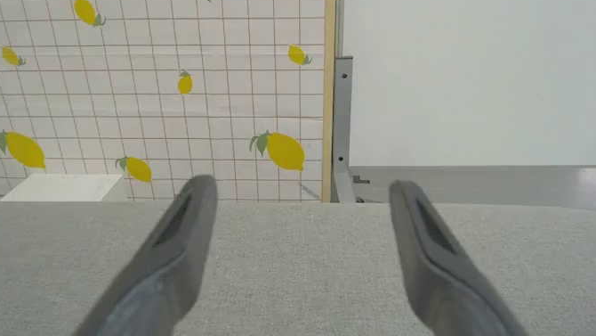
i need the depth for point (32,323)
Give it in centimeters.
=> approx. 29.6cm
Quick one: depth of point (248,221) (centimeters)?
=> approx. 42.2cm
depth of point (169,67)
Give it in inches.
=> approx. 34.1in
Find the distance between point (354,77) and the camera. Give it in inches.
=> approx. 40.6in
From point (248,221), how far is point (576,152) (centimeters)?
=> approx. 99.7cm
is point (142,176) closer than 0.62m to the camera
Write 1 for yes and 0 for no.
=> 0
